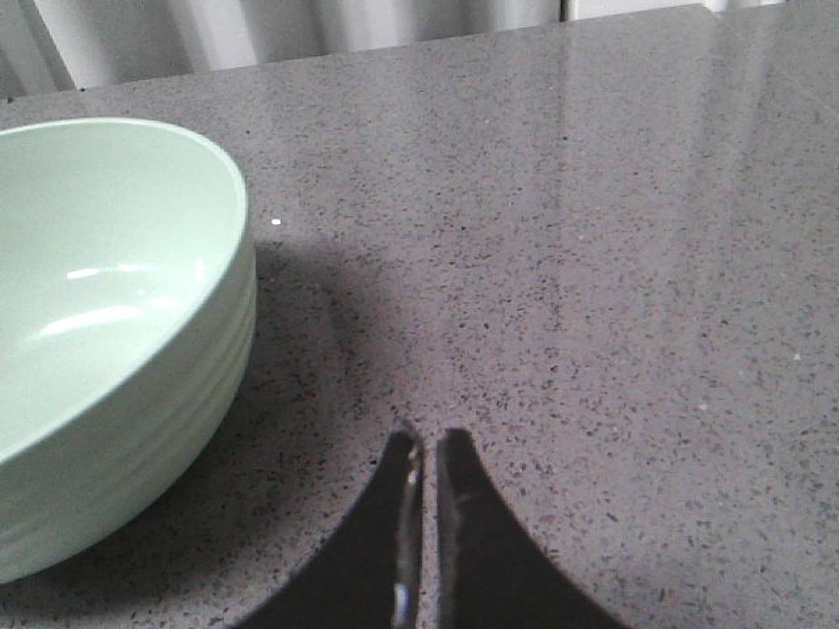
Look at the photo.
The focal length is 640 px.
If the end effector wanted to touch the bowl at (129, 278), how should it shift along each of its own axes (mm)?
left by 136, down by 25, forward by 190

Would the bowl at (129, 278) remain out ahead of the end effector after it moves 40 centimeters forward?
No.

